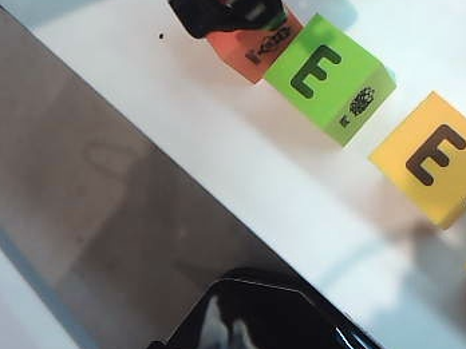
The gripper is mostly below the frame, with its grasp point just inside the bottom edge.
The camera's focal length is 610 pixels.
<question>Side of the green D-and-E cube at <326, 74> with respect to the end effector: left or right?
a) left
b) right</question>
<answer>b</answer>
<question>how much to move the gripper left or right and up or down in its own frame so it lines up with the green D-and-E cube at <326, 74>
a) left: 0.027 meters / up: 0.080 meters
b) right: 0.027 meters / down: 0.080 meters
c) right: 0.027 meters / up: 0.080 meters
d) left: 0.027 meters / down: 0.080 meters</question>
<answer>b</answer>
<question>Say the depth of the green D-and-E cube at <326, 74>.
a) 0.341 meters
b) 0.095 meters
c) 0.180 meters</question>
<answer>a</answer>
